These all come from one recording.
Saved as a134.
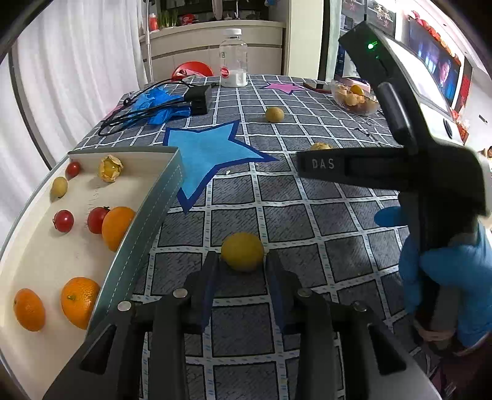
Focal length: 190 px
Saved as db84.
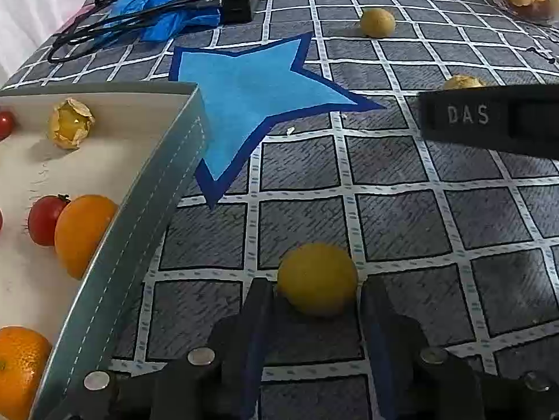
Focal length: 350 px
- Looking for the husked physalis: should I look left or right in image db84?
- Left
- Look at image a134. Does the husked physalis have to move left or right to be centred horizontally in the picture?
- Right
